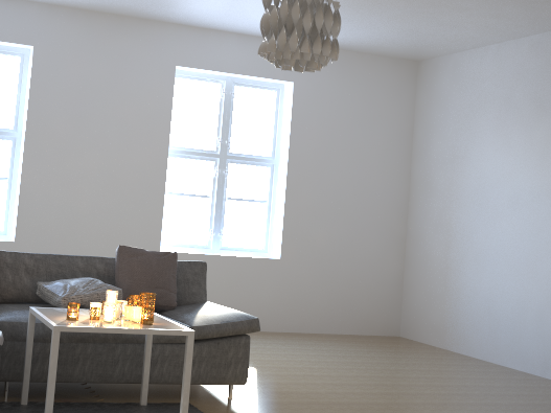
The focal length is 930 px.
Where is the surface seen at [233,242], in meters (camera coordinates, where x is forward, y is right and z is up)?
(9.00, -0.41, -0.34)

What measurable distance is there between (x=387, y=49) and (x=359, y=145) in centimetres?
99

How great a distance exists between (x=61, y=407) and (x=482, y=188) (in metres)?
4.77

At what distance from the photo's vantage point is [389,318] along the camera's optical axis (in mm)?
9423

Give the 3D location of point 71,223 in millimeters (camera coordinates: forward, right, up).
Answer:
(8114, -1797, -148)

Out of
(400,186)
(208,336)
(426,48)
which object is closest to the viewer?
(208,336)

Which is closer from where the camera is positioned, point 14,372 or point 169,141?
point 14,372

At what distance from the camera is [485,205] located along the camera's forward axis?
8.33 m

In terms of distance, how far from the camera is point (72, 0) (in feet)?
25.5

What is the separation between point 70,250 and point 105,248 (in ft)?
1.02

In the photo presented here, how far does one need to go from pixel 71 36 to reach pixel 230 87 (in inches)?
64.8

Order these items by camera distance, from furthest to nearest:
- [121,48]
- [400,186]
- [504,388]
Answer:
[400,186], [121,48], [504,388]

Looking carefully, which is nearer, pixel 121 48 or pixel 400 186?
pixel 121 48

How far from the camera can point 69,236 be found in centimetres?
811

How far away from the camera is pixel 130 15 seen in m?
8.20

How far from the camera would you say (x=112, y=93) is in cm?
823

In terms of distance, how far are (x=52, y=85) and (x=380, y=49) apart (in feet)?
10.4

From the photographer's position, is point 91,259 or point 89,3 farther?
point 89,3

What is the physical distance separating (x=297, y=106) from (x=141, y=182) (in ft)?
5.66

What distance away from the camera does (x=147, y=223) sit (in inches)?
331

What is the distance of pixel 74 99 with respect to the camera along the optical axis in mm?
8097

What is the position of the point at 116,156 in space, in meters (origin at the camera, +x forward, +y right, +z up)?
(8.26, -1.43, 0.45)

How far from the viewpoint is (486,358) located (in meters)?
8.18
